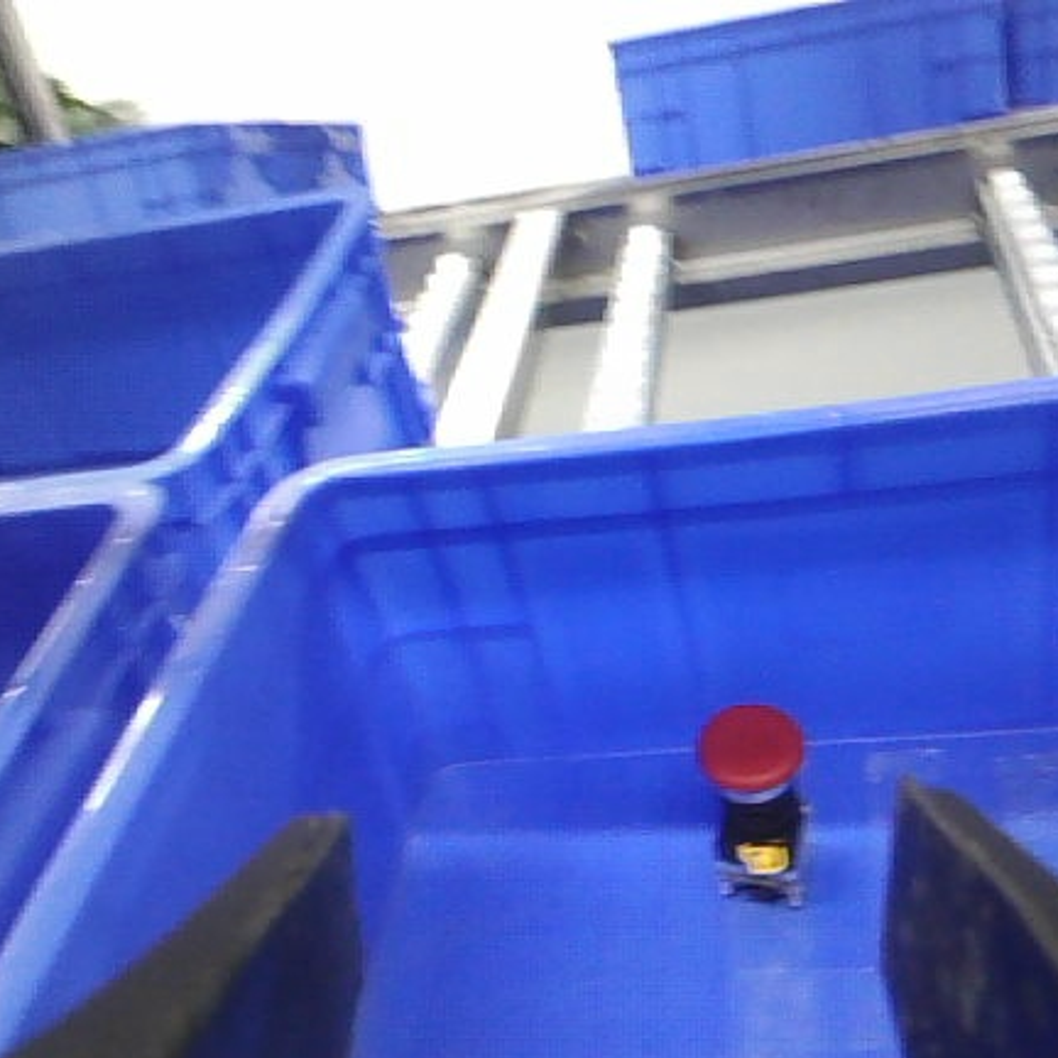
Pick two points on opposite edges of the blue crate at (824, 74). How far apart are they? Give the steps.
True span ≈ 41.4 cm
Edge pixels: (625, 110), (999, 45)
Span in the image = √((999 - 625)² + (110 - 45)²) = 380 px
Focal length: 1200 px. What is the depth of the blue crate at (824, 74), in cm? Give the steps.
Distance = focal length · true span / span in the image = 1200 · 41.4 / 380 = 130.7 cm
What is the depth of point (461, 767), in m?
0.547
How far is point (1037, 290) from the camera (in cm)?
82.0
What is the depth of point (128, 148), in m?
1.469
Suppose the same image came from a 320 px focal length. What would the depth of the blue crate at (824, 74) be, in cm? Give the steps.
Distance = focal length · true span / span in the image = 320 · 41.4 / 380 = 34.9 cm
